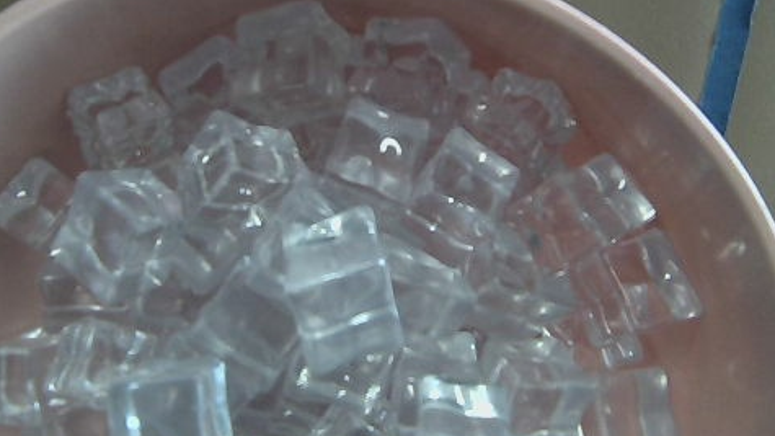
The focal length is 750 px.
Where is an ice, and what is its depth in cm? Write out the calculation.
Pixel: (167, 407)
Opposite edges: (109, 430), (229, 416)
Size in the image = √((229 − 109)² + (430 − 416)²) = 121 px
Actual size ≈ 2.5 cm
Depth = focal length × actual size / size in the image = 750 × 2.5 / 121 = 15.5 cm
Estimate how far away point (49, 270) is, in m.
0.188
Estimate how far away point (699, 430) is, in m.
0.181
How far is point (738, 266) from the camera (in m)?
0.152
